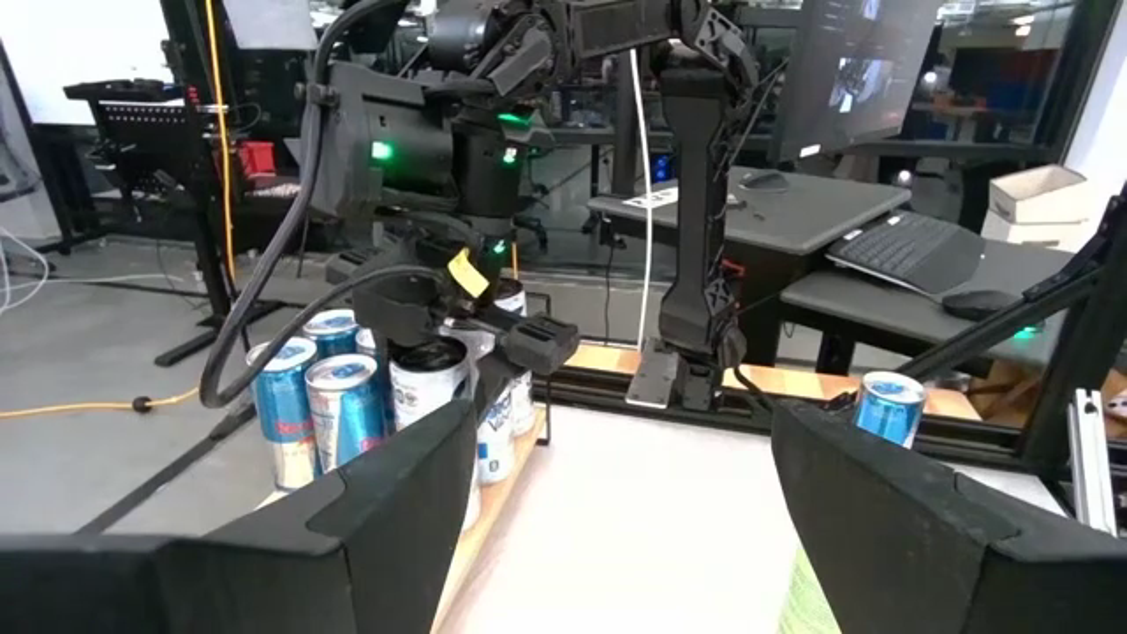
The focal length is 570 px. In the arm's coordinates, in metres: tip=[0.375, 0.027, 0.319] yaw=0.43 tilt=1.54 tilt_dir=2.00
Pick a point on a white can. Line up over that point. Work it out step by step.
White can: pixel (428, 367)
Where the gripper would land: below the picture
Gap right in the picture ≈ -0.107 m
Gap up in the picture ≈ 0.272 m
Picture right, in the arm's axes = (cos(yaw), sin(yaw)) = (cos(0.43), sin(0.43)) = (0.909, 0.417)
Picture up, in the arm's axes = (-sin(yaw), cos(yaw)) = (-0.417, 0.909)
Move = gap right × picture right + gap up × picture up = -0.107 × (0.909, 0.417) + 0.272 × (-0.417, 0.909) = (-0.211, 0.203) m
New position = tip + move = (0.375, 0.027) + (-0.211, 0.203) = (0.164, 0.230) m
Length of the move = √((-0.211)² + 0.203²) = 0.293 m
Lined up before moving (within 0.02 m)? 0.293 ≥ 0.02, so no
